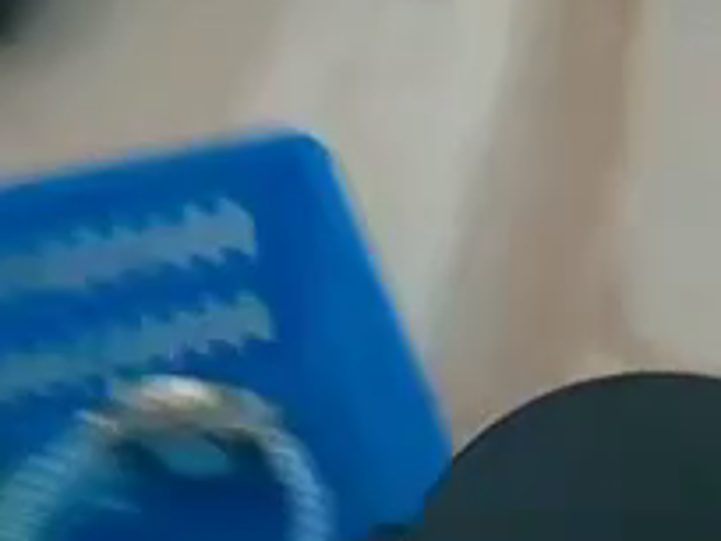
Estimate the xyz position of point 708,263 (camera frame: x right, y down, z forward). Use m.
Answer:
(0.091, -0.002, 0.291)

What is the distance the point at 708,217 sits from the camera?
0.30 m

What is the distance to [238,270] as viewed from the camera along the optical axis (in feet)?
0.84

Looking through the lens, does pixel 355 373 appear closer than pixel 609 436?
No

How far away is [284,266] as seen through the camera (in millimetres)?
253

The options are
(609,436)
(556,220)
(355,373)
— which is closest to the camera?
(609,436)

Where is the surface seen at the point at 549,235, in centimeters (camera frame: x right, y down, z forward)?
(5.0, -0.9, 30.1)

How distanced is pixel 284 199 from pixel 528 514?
0.520ft

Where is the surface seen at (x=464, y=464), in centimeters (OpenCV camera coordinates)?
(0.9, 1.6, 9.6)

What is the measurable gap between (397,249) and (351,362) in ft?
0.27

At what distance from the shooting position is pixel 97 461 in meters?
0.23

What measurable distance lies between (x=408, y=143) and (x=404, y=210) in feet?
0.09

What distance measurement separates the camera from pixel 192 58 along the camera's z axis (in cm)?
35.7

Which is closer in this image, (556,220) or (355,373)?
(355,373)

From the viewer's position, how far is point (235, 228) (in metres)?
0.25

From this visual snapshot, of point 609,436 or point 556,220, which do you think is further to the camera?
point 556,220

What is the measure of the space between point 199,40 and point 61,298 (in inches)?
5.39

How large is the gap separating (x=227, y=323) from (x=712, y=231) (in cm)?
13.0

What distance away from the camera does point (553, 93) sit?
0.34 m

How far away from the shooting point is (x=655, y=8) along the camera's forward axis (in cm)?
36.8

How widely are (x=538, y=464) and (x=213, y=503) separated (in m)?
0.16

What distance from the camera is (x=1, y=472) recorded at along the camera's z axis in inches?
10.17

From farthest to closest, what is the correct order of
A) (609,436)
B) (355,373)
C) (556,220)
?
(556,220), (355,373), (609,436)
